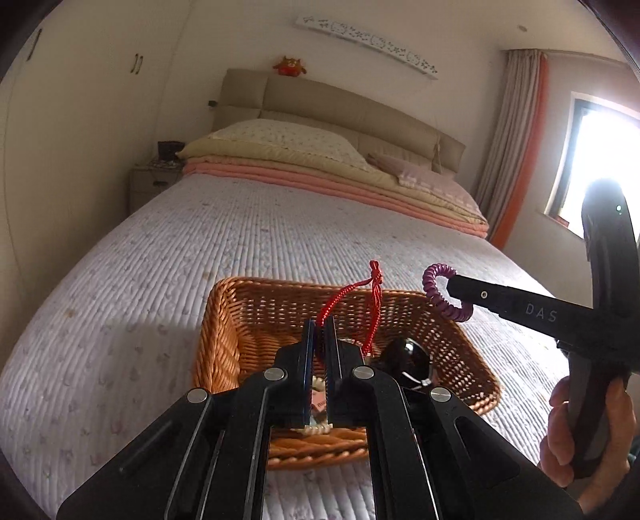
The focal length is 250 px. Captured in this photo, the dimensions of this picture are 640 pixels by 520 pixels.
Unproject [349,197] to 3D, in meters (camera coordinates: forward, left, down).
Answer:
(1.054, -0.129, -0.299)

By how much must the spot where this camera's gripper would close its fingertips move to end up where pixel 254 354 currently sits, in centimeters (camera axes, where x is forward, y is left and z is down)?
(9.8, 6.5, 5.4)

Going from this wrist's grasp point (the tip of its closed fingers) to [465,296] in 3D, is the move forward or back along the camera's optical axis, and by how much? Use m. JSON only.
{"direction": "forward", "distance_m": 0.023}

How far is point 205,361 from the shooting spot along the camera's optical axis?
15.1 cm

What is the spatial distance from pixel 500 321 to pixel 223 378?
570mm

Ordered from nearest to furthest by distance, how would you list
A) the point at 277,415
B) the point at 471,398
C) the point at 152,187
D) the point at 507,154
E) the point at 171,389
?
1. the point at 277,415
2. the point at 171,389
3. the point at 471,398
4. the point at 152,187
5. the point at 507,154

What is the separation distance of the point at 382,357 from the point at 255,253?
0.289 m

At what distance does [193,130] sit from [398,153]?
1464 mm

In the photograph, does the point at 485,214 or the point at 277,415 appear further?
the point at 485,214

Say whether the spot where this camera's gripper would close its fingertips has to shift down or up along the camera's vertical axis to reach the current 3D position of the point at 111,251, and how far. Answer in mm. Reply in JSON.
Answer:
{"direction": "up", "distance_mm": 58}

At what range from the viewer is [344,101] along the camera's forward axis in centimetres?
134.3

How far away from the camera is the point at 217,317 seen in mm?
191

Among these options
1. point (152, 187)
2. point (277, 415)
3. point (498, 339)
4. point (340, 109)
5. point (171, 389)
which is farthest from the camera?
point (340, 109)

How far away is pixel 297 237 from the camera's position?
54.3 centimetres

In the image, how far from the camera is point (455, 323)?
0.273 m

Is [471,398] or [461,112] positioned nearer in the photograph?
[471,398]

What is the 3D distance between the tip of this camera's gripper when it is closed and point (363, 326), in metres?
0.173

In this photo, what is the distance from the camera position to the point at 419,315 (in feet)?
1.032

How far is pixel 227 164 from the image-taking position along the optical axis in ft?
2.908

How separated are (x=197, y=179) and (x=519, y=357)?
42.57 inches

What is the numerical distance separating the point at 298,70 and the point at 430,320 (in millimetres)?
1703

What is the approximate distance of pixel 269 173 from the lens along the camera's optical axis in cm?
94.3

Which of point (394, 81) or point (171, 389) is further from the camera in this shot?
point (394, 81)

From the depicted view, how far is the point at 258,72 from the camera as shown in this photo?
3.856ft

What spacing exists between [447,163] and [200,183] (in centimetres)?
178.3

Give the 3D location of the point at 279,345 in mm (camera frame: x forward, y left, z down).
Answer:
(248, 43, 85)

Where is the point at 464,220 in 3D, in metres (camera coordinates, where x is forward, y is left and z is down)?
(1.270, -0.859, -0.266)
